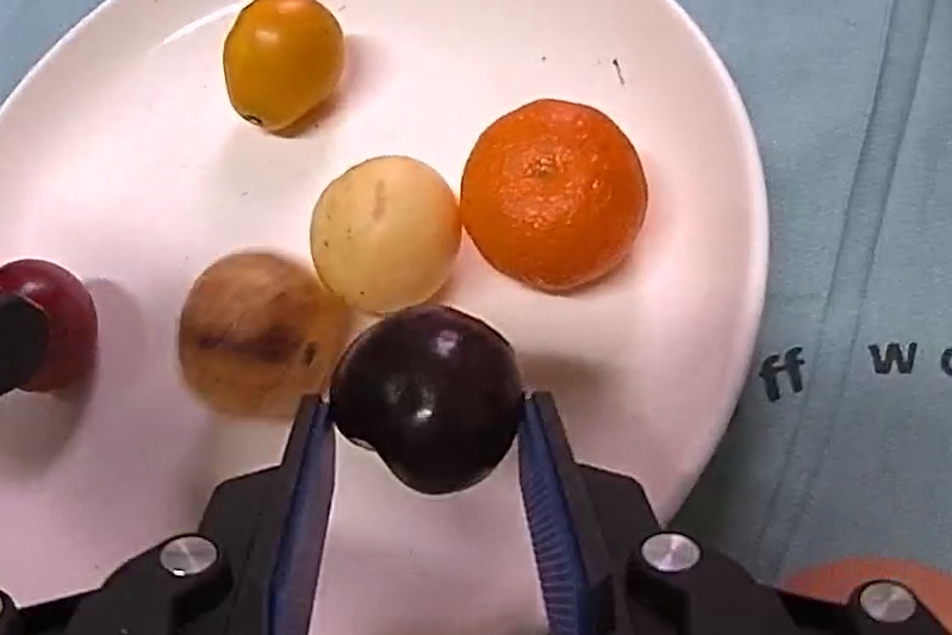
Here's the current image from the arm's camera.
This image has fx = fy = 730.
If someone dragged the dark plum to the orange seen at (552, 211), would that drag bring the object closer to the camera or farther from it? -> farther
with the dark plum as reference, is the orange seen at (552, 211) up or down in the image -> up
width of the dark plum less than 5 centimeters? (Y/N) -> Y.
